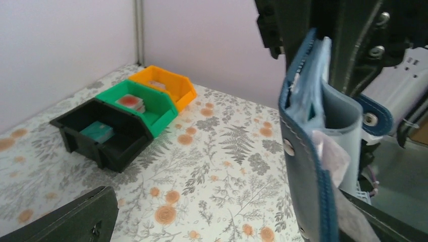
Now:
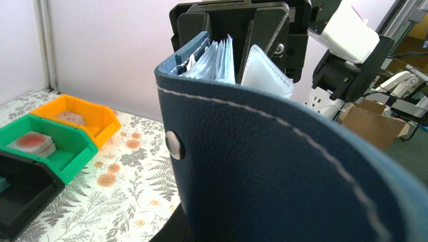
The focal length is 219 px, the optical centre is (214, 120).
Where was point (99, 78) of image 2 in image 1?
[178, 53]
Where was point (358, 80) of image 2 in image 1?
moved
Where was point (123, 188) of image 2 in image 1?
[199, 148]
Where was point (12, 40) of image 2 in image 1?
[115, 20]
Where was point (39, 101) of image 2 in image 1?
[131, 72]
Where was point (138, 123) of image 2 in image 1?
[211, 95]
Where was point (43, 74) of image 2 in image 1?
[134, 51]
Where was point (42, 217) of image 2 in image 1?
[137, 160]
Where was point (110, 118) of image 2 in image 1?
[188, 87]
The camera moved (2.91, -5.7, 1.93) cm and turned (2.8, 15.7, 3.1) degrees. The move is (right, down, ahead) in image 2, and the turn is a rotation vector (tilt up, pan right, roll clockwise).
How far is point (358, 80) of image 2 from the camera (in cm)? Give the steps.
Same point in image 1: it moved, so can't triangulate
Estimated depth ≈ 39.9 cm
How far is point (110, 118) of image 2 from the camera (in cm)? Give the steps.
Same point in image 1: (188, 87)
Lens distortion: small
With the camera's turn undone = (188, 87) rotated by (-2.8, -15.7, -3.1) degrees = (122, 99)
Shift in y = 99 - 118 = -19 px
Pixels from centre = 99 - 120 = -21 px
Depth = (focal length · move down - pixels from centre · move ahead) / shift = (219 · (-5.7) - (-21) · 1.93) / (-19) = (-1248.3 - (-40.53)) / (-19) = -1207.77 / (-19) = 63.6 cm
